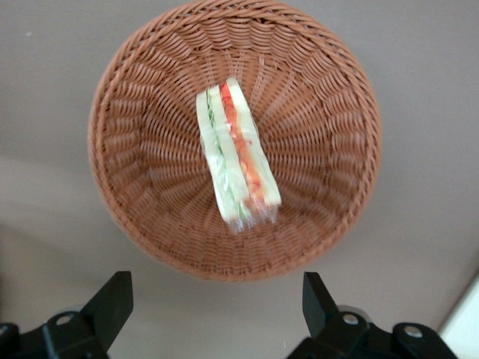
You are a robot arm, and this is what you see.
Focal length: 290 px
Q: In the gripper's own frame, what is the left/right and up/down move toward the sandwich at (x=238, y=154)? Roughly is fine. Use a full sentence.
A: To line the gripper up with the sandwich at (x=238, y=154) in its own frame, it should move 1 cm right and 6 cm up.
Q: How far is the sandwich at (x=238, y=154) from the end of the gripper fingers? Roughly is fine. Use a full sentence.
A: The gap from the gripper tips to the sandwich at (x=238, y=154) is around 11 cm.
